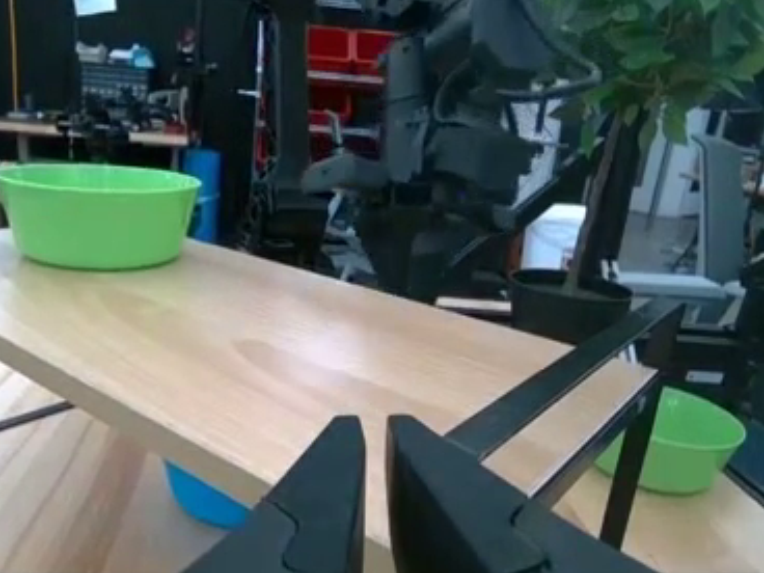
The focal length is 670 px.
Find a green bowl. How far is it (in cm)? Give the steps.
Pixel: (96, 214)
Endpoints: (9, 216), (189, 216)
Size in pixels = 189 - 9 = 180 px
Physical size ≈ 10.0 cm
Depth = focal length × physical size / size in pixels = 670 × 10.0 / 180 = 37.2 cm
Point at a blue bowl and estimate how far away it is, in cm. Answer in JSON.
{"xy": [212, 513], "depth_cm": 43.4}
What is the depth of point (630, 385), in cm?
26.3
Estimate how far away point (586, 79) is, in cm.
58.2
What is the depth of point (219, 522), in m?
0.432
